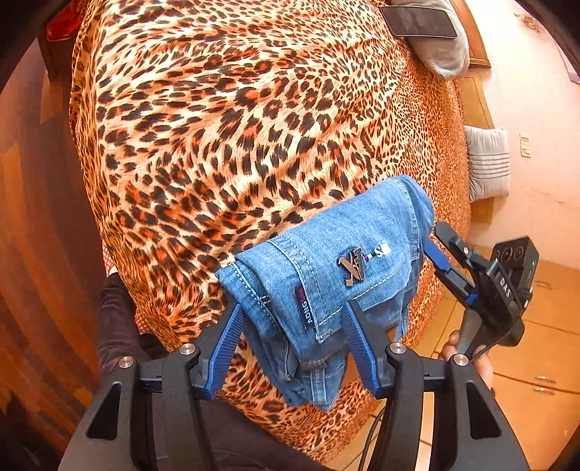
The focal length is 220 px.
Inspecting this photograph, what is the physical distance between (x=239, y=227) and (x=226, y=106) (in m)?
0.071

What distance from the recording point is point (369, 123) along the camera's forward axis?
18.9 centimetres

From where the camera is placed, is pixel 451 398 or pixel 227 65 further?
pixel 227 65

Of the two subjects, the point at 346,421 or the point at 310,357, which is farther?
the point at 346,421

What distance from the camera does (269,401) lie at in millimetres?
175

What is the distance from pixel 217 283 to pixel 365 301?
88 mm

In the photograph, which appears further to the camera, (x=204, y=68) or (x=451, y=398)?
(x=204, y=68)

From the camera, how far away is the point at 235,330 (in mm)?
99

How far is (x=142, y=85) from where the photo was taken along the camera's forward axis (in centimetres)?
7.0

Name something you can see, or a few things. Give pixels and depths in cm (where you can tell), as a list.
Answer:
- folded blue jeans (326, 275): 11.7 cm
- striped cushion (486, 163)
- leopard-print bed (225, 137): 10.8 cm

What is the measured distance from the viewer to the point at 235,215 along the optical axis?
0.407ft

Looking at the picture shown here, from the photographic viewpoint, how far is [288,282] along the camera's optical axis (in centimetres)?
11.0

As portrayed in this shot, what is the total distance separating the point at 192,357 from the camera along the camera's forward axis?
0.068 m

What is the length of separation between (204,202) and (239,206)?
2.0 cm

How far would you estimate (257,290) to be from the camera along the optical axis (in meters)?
0.112

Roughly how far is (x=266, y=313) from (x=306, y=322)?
0.074 feet

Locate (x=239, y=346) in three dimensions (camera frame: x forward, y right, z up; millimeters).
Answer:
(143, -37, -70)

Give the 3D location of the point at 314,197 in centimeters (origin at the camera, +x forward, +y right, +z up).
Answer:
(15.7, 1.6, 3.5)
